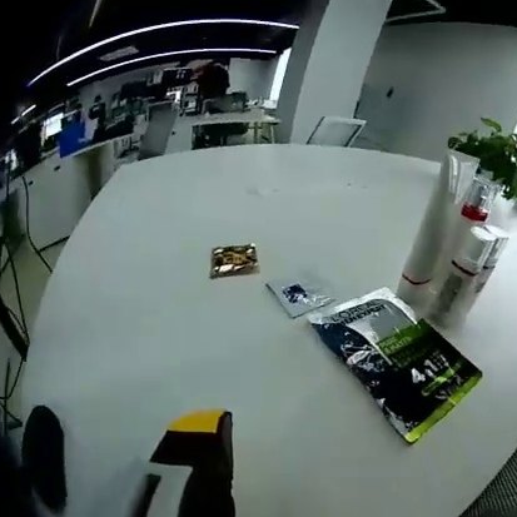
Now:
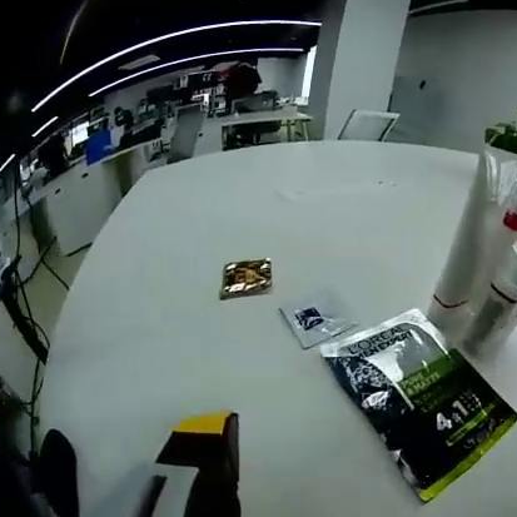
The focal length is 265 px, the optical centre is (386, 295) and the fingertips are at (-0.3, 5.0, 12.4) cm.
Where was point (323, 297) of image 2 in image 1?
[305, 276]
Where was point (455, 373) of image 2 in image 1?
[424, 338]
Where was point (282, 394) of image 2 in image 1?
[273, 356]
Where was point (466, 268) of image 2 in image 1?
[431, 248]
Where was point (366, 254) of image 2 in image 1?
[340, 243]
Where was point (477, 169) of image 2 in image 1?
[440, 172]
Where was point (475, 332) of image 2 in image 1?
[439, 305]
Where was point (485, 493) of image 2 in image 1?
[462, 439]
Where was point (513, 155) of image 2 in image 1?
[473, 158]
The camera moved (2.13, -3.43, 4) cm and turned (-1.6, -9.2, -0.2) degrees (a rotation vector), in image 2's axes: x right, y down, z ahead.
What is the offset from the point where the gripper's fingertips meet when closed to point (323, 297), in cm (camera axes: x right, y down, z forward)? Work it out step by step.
In image 1: (305, 276)
Lens distortion: small
Corrected for the turn = (305, 276) rotated by (1.6, 9.2, 0.2) degrees = (350, 269)
Parallax in y = 269 - 297 = -28 px
Pixels from centre = 269 - 295 = -26 px
Depth = (focal length * move down - pixels from centre * move ahead) / parallax = (265 * (-3.43) - (-26) * 4) / (-28) = (-908.95 - (-104)) / (-28) = -804.95 / (-28) = 28.7 cm
Right of the camera: about -7.0 cm
Down from the camera: about 0.2 cm
Offset = (right, down, depth) - fingertips = (-7.0, 0.2, 28.7) - (-0.3, 5.0, 12.4) = (-6.7, -4.8, 16.3) cm
Between the fingers? no
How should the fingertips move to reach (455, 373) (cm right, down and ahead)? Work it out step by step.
In image 1: (424, 338)
Lens distortion: too large to triangulate
Depth by eye: about 23.7 cm
Right of the camera: about 6.5 cm
Down from the camera: about 7.4 cm
Offset = (right, down, depth) - fingertips = (6.5, 7.4, 23.7) - (-0.3, 5.0, 12.4) = (6.8, 2.4, 11.3) cm
Between the fingers? no
